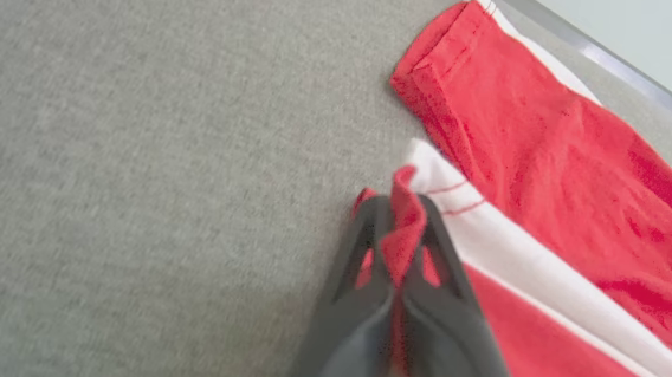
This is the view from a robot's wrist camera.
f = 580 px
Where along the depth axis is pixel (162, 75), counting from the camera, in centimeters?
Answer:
Somewhere near 19.7 centimeters.
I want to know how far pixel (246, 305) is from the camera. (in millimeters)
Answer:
Roughly 175 millimeters.
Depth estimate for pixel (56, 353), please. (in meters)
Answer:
0.146 meters, roughly.
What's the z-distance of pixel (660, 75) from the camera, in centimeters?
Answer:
It's roughly 127.9 centimeters from the lens.
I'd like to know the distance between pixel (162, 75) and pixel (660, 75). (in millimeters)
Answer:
I get 1370 millimeters.
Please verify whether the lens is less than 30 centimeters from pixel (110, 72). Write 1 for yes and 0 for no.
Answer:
1
